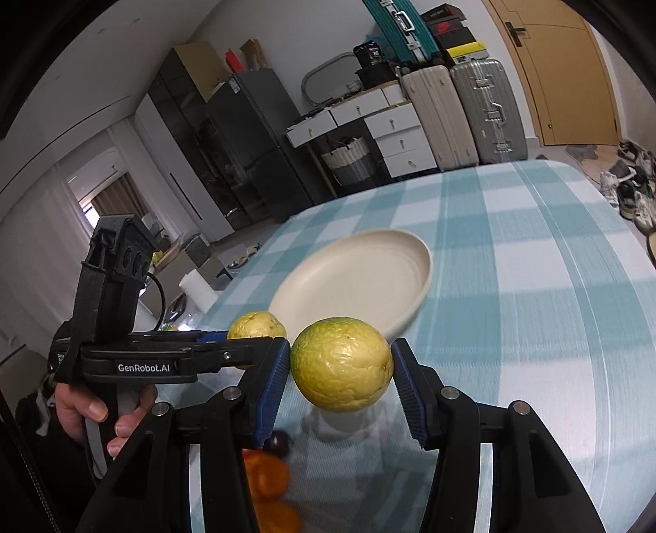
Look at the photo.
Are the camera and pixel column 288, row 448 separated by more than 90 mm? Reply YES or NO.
YES

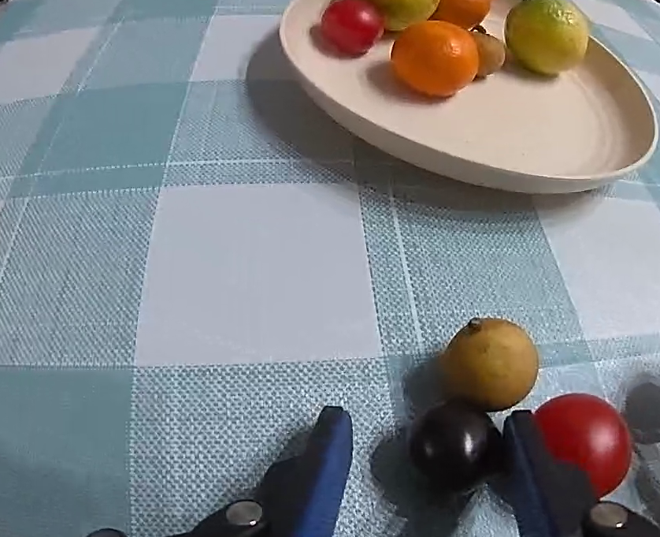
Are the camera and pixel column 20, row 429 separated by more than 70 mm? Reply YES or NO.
YES

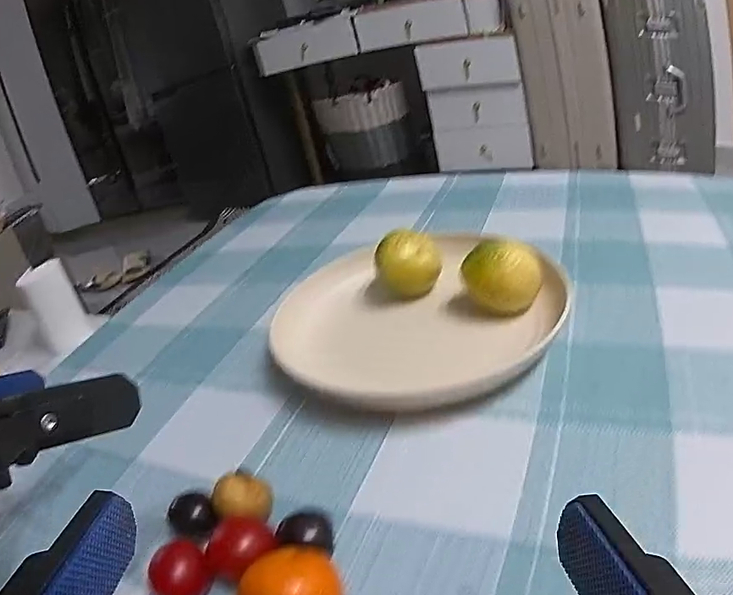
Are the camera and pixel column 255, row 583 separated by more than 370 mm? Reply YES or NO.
NO

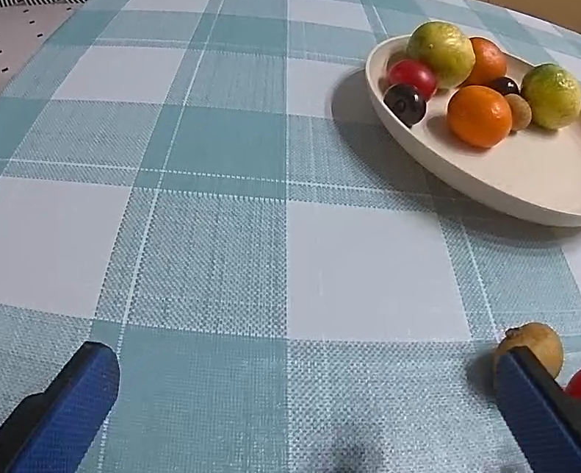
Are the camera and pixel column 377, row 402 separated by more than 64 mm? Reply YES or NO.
YES

